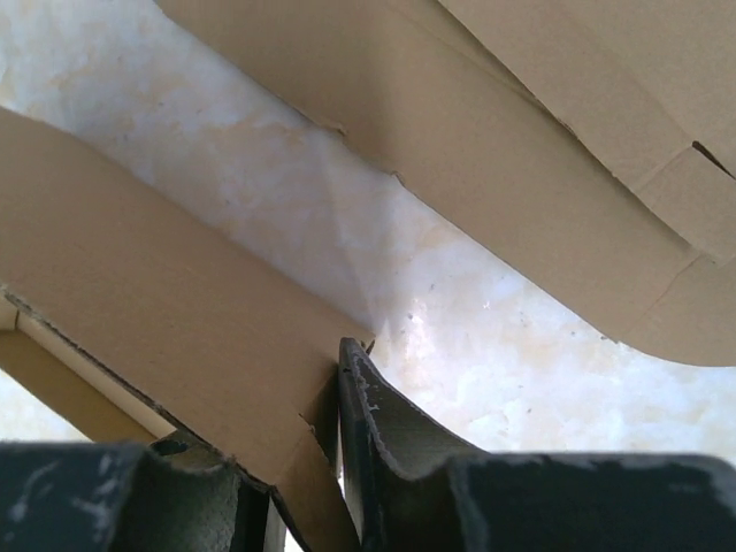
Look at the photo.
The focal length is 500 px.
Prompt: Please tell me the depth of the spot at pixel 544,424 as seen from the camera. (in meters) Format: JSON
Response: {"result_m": 0.243}

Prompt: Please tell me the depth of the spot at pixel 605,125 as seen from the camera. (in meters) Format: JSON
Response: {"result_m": 0.197}

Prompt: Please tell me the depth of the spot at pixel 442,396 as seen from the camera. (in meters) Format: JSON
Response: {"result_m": 0.251}

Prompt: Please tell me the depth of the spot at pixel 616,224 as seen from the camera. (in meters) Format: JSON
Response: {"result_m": 0.214}

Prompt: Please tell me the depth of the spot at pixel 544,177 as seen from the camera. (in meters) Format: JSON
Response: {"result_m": 0.216}

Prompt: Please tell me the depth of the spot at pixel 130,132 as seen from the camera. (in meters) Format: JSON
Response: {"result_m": 0.254}

